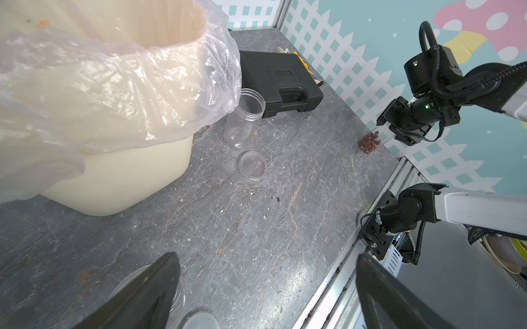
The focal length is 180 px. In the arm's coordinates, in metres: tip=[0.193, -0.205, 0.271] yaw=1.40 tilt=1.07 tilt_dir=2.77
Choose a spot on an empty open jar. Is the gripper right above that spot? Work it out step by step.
Empty open jar: pixel (245, 122)
Where the gripper would land: (211, 278)
Error right in the image ≈ 0.019 m
Error up in the image ≈ 0.240 m
Image right, in the arm's axes = (cos(yaw), sin(yaw)) = (cos(1.40), sin(1.40)) = (0.170, 0.985)
Image up, in the arm's axes = (-sin(yaw), cos(yaw)) = (-0.985, 0.170)
Move = error right * image right + error up * image up = 0.019 * (0.170, 0.985) + 0.240 * (-0.985, 0.170) = (-0.233, 0.060) m
New position = tip + move = (0.193, -0.205) + (-0.233, 0.060) = (-0.040, -0.145) m
Length of the move = sqrt((-0.233)^2 + 0.060^2) = 0.241 m
Lined up (within 0.02 m)? 0.241 >= 0.02, so no
